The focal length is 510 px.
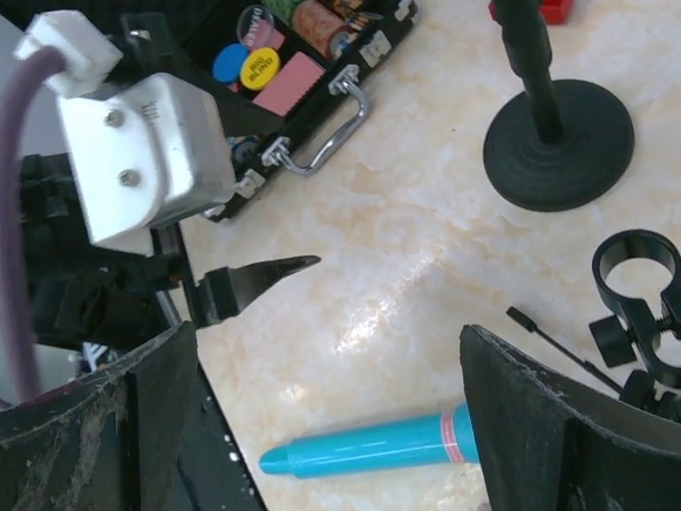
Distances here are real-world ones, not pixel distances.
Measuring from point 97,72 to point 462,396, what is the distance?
1.056 ft

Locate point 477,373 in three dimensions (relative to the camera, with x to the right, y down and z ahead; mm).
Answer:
(35, 30, 130)

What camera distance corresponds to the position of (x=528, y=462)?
0.095 m

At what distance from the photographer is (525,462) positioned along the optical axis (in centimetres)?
9.6

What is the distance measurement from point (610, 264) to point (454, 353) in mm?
214

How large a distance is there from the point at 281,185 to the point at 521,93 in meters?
0.246

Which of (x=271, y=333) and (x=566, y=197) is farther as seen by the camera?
(x=271, y=333)

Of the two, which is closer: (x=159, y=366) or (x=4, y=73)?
(x=159, y=366)

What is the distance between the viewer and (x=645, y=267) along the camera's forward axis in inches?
13.60

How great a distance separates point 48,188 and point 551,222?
0.332 meters

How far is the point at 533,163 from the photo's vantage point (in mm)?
389

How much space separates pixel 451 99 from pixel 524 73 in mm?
157

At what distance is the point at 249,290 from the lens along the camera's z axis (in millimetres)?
244

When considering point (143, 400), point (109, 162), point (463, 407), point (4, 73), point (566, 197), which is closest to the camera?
point (143, 400)

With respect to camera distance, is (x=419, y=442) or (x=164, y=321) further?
(x=164, y=321)

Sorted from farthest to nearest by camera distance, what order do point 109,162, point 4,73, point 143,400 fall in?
point 4,73
point 109,162
point 143,400

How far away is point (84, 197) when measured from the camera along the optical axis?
0.163 metres

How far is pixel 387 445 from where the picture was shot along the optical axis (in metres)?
0.360

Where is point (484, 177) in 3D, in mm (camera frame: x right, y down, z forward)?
(120, -65, 424)

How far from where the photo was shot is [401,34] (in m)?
0.502

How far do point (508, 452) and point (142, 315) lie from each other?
495mm

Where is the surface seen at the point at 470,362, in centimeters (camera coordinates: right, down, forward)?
(3.5, 2.9, 13.7)

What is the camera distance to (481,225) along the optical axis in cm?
41.2
